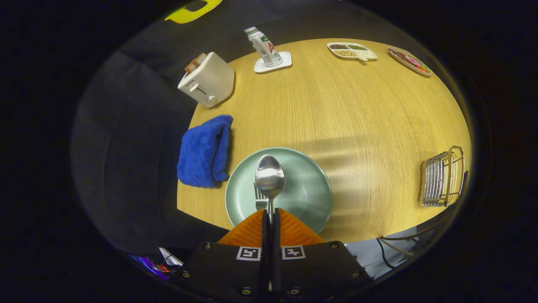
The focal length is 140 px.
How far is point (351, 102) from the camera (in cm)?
24.7
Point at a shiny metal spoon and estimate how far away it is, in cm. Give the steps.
Pixel: (270, 173)
Endpoints: (259, 190), (284, 179)
Apparent size = √((284 - 259)² + (190 - 179)²) = 27 px
True size ≈ 3.1 cm
Depth = focal length × true size / apparent size = 140 × 3.1 / 27 = 16.1 cm
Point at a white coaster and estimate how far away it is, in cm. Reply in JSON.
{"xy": [260, 67], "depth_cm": 39.6}
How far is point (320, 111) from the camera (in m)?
0.269
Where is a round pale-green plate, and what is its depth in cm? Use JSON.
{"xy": [303, 199], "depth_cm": 22.1}
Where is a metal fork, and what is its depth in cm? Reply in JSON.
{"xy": [260, 205], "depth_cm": 24.4}
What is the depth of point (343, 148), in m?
0.230
